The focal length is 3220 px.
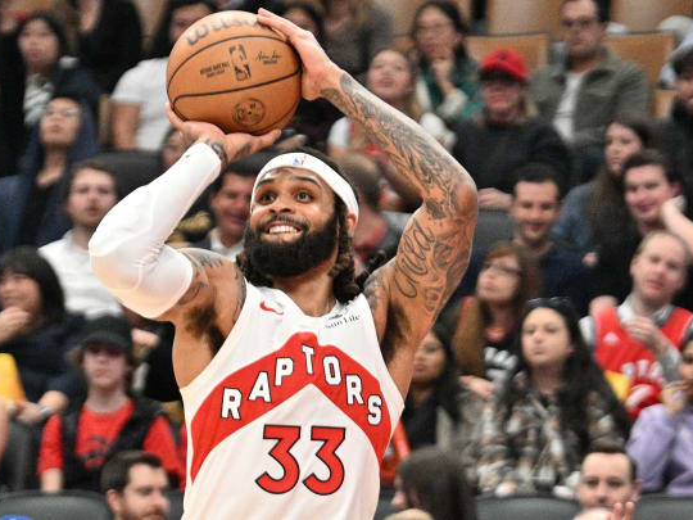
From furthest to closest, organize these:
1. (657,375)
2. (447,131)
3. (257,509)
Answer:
(447,131)
(657,375)
(257,509)

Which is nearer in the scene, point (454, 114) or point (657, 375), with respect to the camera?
point (657, 375)

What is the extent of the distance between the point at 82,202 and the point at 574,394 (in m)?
3.69

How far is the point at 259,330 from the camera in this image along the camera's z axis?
29.6 ft

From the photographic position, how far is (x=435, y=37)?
19780 mm

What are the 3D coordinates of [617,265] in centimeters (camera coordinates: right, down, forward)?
(136, 3, 1611)

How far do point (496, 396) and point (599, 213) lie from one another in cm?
265

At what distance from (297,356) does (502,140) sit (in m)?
9.30

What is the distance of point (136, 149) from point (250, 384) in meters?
11.0

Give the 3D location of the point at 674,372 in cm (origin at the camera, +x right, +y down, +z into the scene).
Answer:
(148, 51, 1458)

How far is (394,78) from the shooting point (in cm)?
1819

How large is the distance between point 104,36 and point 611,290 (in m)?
6.05

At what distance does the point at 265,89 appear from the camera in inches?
358

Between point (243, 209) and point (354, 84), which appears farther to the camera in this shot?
point (243, 209)

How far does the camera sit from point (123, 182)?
18.4 meters

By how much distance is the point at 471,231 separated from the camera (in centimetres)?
933

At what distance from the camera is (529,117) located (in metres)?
18.4

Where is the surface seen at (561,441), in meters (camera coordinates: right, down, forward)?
(0.93, 0.78, 13.87)

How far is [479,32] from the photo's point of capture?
23208 millimetres

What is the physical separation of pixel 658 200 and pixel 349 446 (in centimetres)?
751

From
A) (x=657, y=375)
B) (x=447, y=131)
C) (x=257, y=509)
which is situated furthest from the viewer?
(x=447, y=131)

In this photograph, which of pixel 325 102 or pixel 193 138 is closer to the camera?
pixel 193 138

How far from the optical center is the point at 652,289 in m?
15.1
